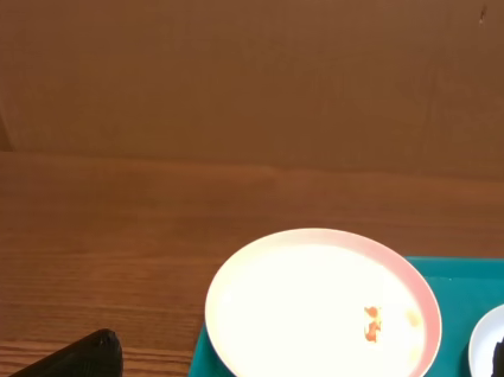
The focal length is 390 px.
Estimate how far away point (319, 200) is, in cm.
52.3
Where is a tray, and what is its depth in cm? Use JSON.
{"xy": [474, 285], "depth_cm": 38.4}
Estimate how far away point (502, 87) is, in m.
0.560
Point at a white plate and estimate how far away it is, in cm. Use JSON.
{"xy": [298, 285], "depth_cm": 35.2}
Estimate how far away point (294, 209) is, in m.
0.500
